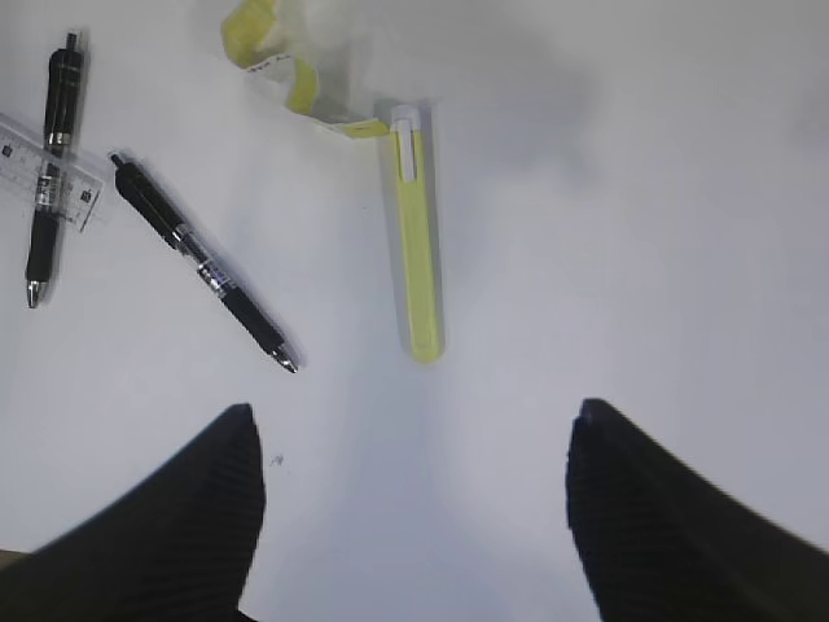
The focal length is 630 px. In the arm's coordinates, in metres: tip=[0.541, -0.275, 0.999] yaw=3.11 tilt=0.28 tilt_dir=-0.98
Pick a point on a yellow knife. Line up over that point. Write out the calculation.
Yellow knife: at (416, 246)
Going straight down, the gripper lands at: (471, 257)
Error right in the picture ≈ -0.026 m
Error up in the picture ≈ 0.006 m
Picture right, in the arm's axes = (cos(yaw), sin(yaw)) = (cos(3.11), sin(3.11)) = (-1.000, 0.032)
Picture up, in the arm's axes = (-sin(yaw), cos(yaw)) = (-0.032, -1.000)
Move = error right × picture right + error up × picture up = -0.026 × (-1.000, 0.032) + 0.006 × (-0.032, -1.000) = (0.026, -0.007) m
New position = tip + move = (0.541, -0.275) + (0.026, -0.007) = (0.567, -0.282) m
Distance to move = √(0.026² + (-0.007)²) = 0.027 m
Lined up to begin with (within 0.02 m)? 0.027 ≥ 0.02, so no
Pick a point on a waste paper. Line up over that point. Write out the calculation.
Waste paper: at (280, 58)
Going straight down, the gripper lands at: (471, 257)
Error right in the picture ≈ -0.094 m
Error up in the picture ≈ 0.097 m
Picture right, in the arm's axes = (cos(yaw), sin(yaw)) = (cos(3.11), sin(3.11)) = (-1.000, 0.032)
Picture up, in the arm's axes = (-sin(yaw), cos(yaw)) = (-0.032, -1.000)
Move = error right × picture right + error up × picture up = -0.094 × (-1.000, 0.032) + 0.097 × (-0.032, -1.000) = (0.091, -0.100) m
New position = tip + move = (0.541, -0.275) + (0.091, -0.100) = (0.632, -0.375) m
Distance to move = √(0.091² + (-0.100)²) = 0.135 m
Lined up to begin with (within 0.02 m)? 0.135 ≥ 0.02, so no
